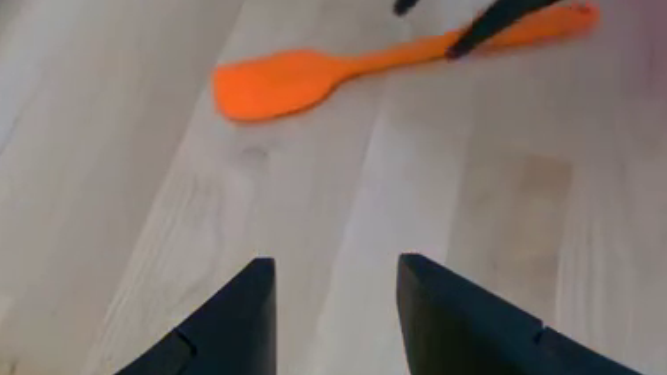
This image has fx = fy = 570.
true distance the small orange spatula @ (x=310, y=78) to point (x=306, y=315): 125 millimeters.
point (x=204, y=269) range from camera: 263 millimeters.
est. distance point (x=243, y=200) to point (x=296, y=38): 101 millimeters.
greater camera distance (the small orange spatula @ (x=310, y=78), point (x=306, y=315)): The small orange spatula @ (x=310, y=78).
point (x=607, y=137) observed depth: 286 millimeters.
